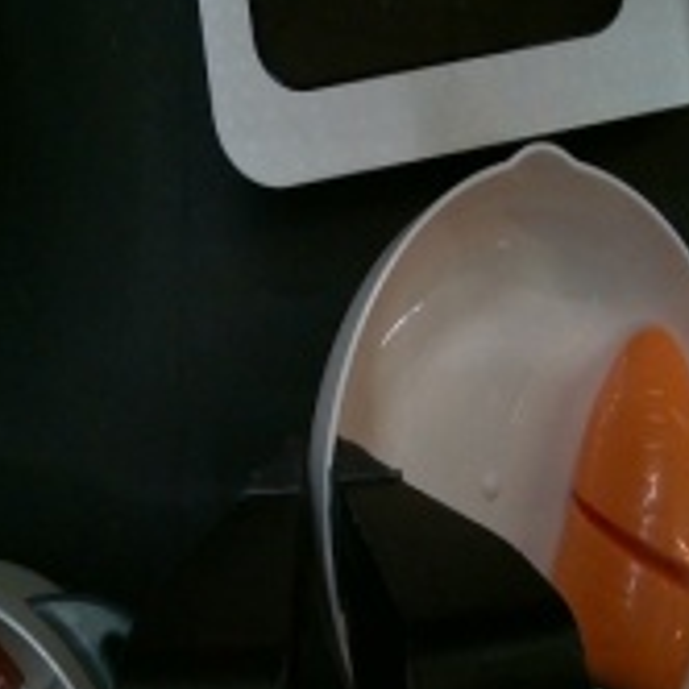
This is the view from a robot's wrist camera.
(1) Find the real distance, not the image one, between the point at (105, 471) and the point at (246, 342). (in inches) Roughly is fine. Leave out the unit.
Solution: 2
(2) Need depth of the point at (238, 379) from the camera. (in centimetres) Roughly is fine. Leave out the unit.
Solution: 18
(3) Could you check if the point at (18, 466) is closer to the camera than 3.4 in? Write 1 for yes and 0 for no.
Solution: 0
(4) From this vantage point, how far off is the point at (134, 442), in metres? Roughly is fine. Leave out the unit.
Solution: 0.18
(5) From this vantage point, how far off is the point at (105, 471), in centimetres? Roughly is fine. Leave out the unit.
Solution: 17
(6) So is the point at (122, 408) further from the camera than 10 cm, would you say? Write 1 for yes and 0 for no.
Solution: 1
